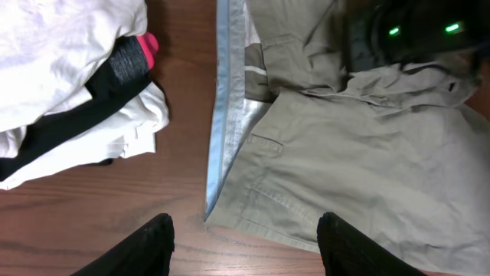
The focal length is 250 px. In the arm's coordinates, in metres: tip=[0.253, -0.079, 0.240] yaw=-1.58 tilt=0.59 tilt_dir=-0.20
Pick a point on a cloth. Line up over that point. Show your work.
Cloth: at (370, 152)
Spot straight below the gripper: (222, 185)
Error right in the image ≈ 0.215 m
Error up in the image ≈ 0.048 m
Image right, in the arm's axes = (cos(yaw), sin(yaw)) = (cos(-1.58), sin(-1.58)) = (-0.009, -1.000)
Image up, in the arm's axes = (-sin(yaw), cos(yaw)) = (1.000, -0.009)
Move = error right × image right + error up × image up = 0.215 × (-0.009, -1.000) + 0.048 × (1.000, -0.009) = (0.046, -0.215) m
Target = tip + move = (0.253, -0.079) + (0.046, -0.215) = (0.299, -0.294) m
Distance to move = √(0.046² + (-0.215)²) = 0.220 m
Lined up before moving (within 0.02 m)? 0.220 ≥ 0.02, so no
